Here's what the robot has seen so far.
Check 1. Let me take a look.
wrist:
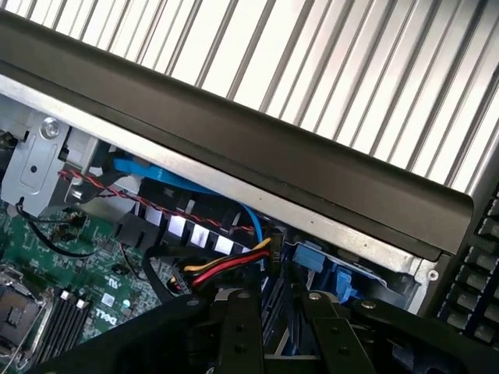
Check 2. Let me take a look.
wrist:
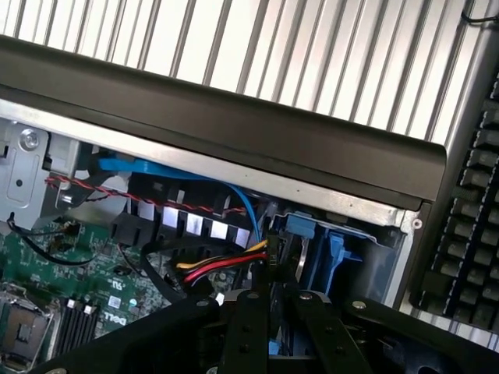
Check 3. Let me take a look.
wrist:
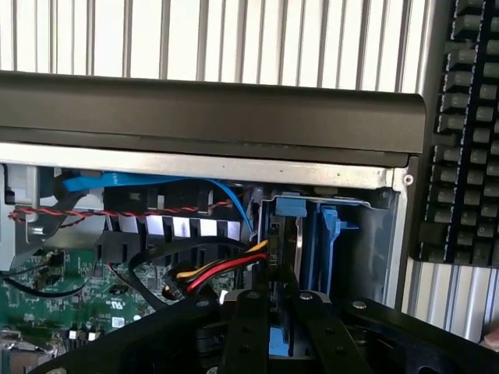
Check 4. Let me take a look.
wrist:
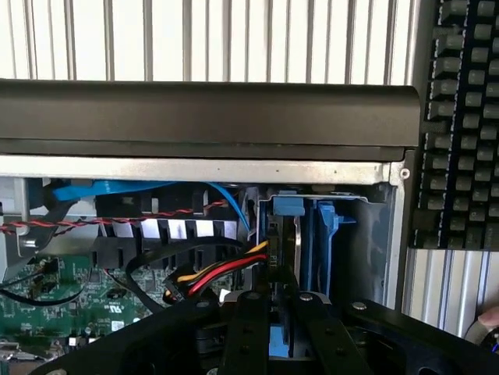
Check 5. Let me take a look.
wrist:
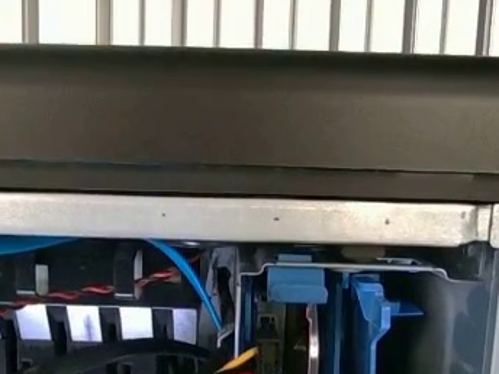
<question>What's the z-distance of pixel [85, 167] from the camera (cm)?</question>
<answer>Roughly 14.2 cm from the viewpoint.</answer>
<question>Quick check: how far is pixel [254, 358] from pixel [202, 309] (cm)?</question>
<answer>Roughly 5.9 cm in a straight line.</answer>
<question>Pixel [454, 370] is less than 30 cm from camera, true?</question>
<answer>yes</answer>
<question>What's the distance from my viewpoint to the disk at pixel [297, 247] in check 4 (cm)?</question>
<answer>Looks like 17.4 cm.</answer>
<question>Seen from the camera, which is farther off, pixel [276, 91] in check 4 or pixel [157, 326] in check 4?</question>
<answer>Farther: pixel [276, 91] in check 4</answer>
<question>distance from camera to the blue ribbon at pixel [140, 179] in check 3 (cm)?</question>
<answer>It's about 16.5 cm away.</answer>
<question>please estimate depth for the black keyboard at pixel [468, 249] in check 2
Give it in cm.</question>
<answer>Approximately 28.1 cm.</answer>
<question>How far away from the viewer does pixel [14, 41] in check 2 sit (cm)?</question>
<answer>18.3 cm from the camera.</answer>
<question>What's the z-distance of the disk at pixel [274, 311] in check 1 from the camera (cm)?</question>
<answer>About 17.3 cm.</answer>
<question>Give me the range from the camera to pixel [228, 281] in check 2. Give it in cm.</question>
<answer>Roughly 32.3 cm.</answer>
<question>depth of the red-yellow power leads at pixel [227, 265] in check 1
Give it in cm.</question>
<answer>The red-yellow power leads at pixel [227, 265] in check 1 sits about 14.3 cm away.</answer>
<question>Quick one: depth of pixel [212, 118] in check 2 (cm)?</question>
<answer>It's about 16.3 cm away.</answer>
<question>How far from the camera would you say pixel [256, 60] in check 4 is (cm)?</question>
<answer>Looks like 31.4 cm.</answer>
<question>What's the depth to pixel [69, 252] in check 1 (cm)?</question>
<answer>That's 33.1 cm.</answer>
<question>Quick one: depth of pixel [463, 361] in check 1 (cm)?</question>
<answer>Close to 7.0 cm.</answer>
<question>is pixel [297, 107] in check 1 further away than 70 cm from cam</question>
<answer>no</answer>
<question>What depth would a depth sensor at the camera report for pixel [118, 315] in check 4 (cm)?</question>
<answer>About 32.4 cm.</answer>
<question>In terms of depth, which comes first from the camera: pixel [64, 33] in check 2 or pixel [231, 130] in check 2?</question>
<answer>The nearer one is pixel [231, 130] in check 2.</answer>
